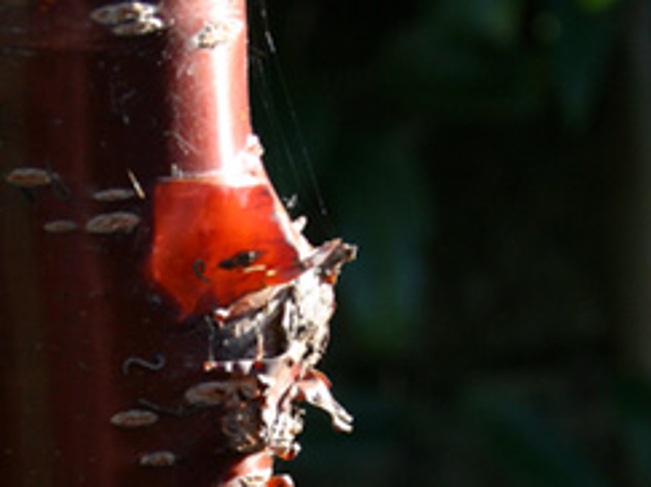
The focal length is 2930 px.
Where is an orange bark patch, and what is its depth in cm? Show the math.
Pixel: (221, 242)
Endpoints: (154, 242), (304, 242)
Apparent span = 304 - 154 = 150 px
Real span ≈ 3.5 cm
Depth = focal length · real span / apparent span = 2930 · 3.5 / 150 = 68.4 cm
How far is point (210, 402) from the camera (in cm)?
68.2
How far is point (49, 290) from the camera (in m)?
0.678
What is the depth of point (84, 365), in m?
0.680
